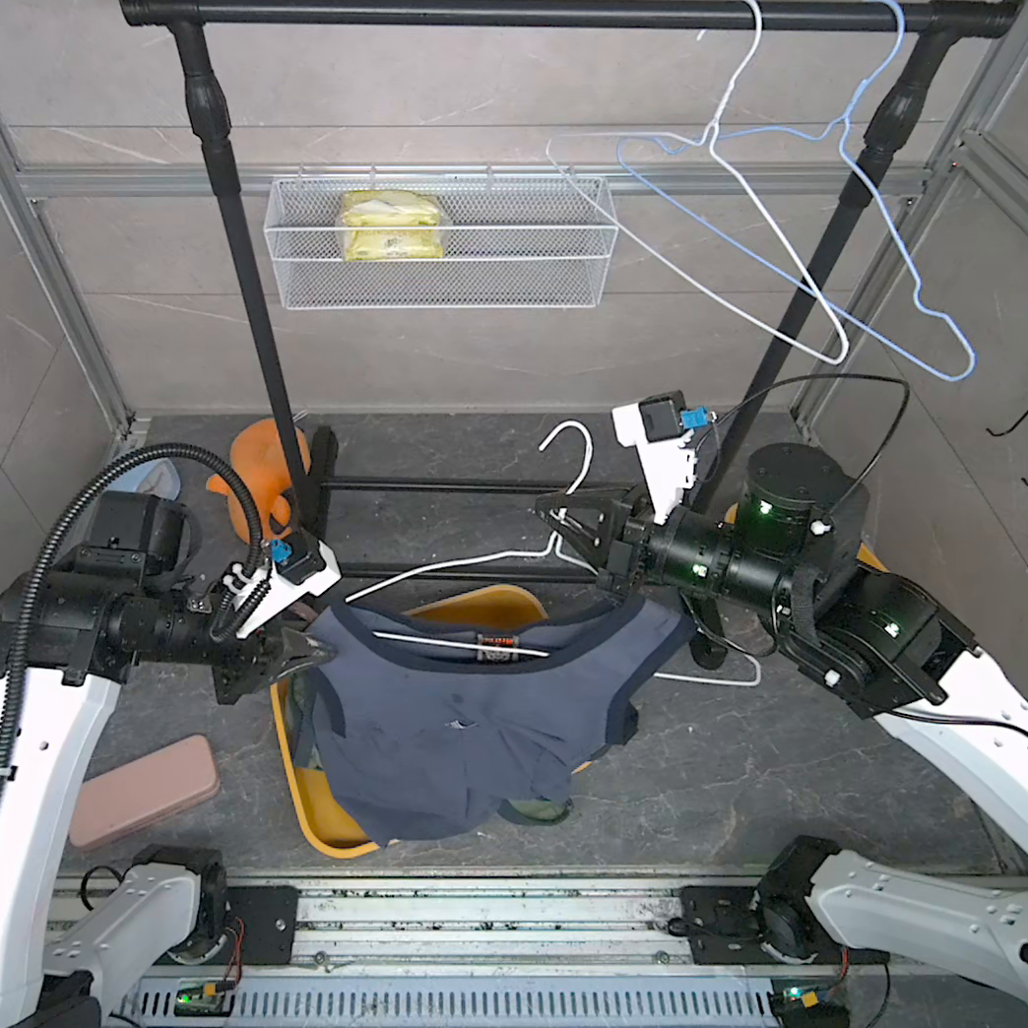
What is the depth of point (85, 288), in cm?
108.5
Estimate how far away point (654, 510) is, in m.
0.528
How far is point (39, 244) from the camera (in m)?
0.989
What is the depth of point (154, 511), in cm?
53.4
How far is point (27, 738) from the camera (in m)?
0.412
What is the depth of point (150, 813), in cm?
80.5
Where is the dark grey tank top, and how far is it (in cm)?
(414, 728), 75.0 cm
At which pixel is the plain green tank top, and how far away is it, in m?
(540, 808), 0.765 m
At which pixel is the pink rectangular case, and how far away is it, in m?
(110, 802), 0.839 m
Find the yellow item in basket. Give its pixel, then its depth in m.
(379, 225), 0.887 m
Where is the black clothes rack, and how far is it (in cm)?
(893, 119), 57.7 cm
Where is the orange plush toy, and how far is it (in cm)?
(257, 447), 107.4 cm
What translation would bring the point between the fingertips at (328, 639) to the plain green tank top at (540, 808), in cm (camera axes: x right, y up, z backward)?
21.0, -20.7, -11.6
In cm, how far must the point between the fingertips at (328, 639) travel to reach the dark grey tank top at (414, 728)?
17.1
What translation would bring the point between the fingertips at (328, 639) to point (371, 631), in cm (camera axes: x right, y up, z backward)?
3.8, 0.5, -1.2
